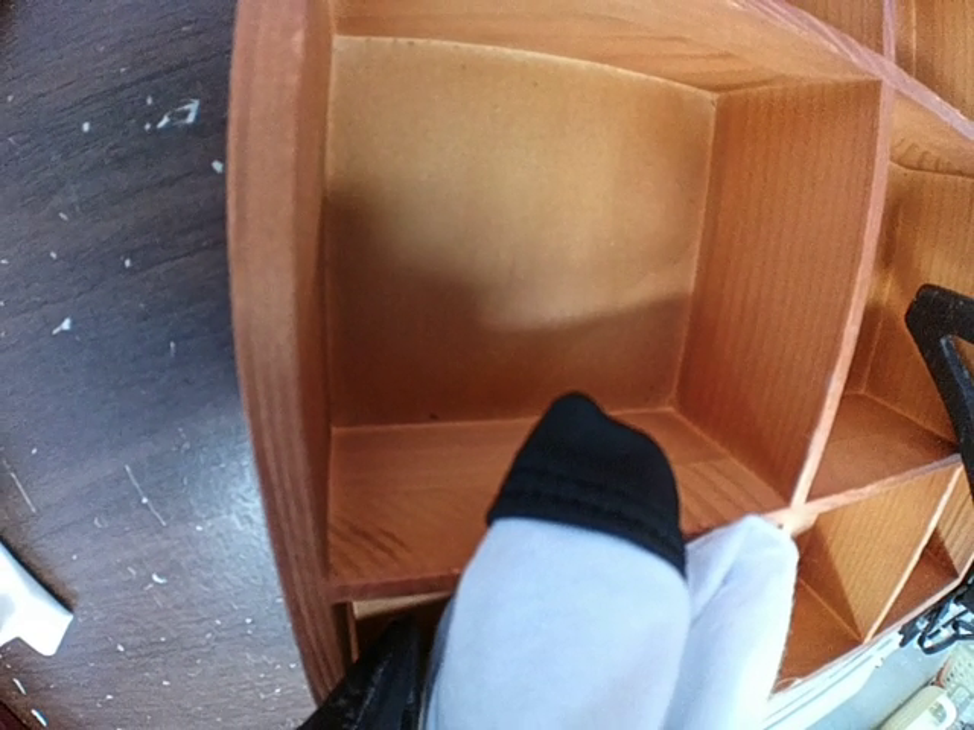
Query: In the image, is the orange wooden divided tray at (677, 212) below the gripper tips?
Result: No
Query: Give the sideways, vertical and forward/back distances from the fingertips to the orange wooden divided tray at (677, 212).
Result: Right 2 inches; up 3 inches; forward 2 inches
